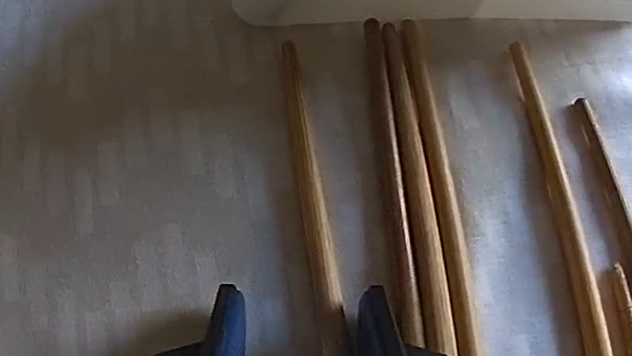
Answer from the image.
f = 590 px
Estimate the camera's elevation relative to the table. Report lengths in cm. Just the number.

13.2

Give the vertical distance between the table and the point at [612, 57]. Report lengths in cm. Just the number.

0.0

